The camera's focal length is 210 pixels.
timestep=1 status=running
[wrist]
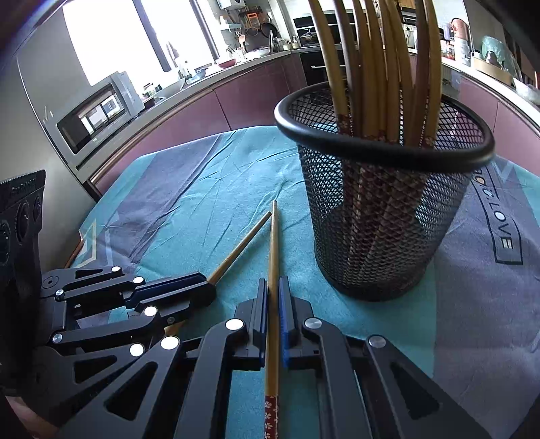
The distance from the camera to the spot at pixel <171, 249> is 7 inches.
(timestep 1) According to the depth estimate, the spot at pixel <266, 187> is 8 inches from the camera.
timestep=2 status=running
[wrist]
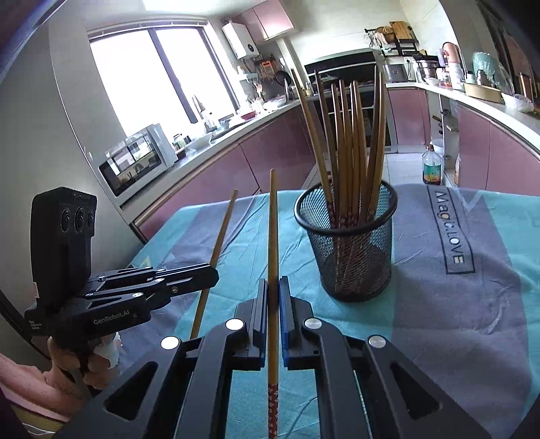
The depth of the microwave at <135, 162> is 29 inches.
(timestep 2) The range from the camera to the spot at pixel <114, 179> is 26 inches.
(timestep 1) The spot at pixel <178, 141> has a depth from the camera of 28 inches.
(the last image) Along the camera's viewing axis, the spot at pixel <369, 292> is 7 inches out.
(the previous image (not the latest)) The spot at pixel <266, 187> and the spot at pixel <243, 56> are 78 inches apart.
